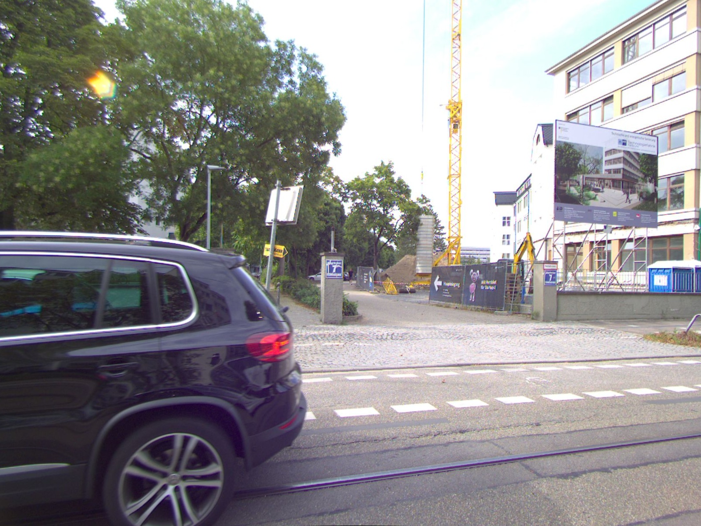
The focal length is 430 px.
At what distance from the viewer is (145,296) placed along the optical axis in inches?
100

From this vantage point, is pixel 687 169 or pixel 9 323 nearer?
pixel 9 323

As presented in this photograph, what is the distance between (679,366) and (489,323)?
211 inches

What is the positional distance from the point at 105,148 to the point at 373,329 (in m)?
11.5

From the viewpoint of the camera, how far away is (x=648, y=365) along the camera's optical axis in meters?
7.75

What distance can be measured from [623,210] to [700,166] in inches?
772

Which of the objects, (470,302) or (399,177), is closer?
(470,302)

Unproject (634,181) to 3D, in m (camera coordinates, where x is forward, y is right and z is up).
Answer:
(16.45, 10.97, 3.04)

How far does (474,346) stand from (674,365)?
12.0 ft

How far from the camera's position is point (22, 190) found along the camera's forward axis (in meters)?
17.0

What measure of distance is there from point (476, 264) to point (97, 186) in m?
15.2

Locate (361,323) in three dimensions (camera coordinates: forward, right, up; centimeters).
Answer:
(1205, 32, -162)

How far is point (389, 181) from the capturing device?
137 ft

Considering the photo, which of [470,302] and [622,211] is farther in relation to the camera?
[470,302]

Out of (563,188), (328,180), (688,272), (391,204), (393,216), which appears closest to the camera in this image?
(563,188)

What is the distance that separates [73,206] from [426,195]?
3027 cm

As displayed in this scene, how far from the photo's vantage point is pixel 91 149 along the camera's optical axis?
50.5 ft

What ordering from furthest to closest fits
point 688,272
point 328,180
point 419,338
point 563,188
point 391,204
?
point 328,180 > point 391,204 > point 688,272 > point 563,188 > point 419,338

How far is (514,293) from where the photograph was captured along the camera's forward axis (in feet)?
56.5

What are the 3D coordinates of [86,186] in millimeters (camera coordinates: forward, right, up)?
(15855, -9566, 2662)

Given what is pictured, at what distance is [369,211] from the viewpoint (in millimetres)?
41895

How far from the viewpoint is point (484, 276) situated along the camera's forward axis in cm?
1791

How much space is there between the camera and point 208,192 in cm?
1742
